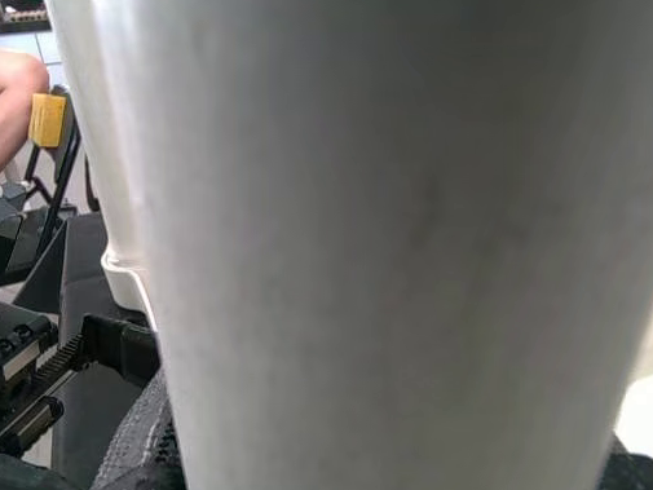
Q: In this photo, does the spot at pixel 83,119 lie less than 50 centimeters from the point the shot was taken from?
A: Yep
Q: The spot at pixel 110,327: how much farther than the spot at pixel 570,221? Measure in cm.
A: 17.6
Q: The spot at pixel 599,344 is how far from the camera? Measure in cm.
A: 5.6
Q: What distance separates the spot at pixel 52,401 from the spot at pixel 83,119? Measure in cm.
A: 18.0
Q: What's the camera's distance to the spot at pixel 570,91? Measure in cm.
A: 4.7
Q: How much distance separates the camera from the spot at pixel 52,401? Measure in cm.
A: 20.0
Q: Please report the distance between the lens and the spot at pixel 235,93. Measure in cm.
A: 4.8
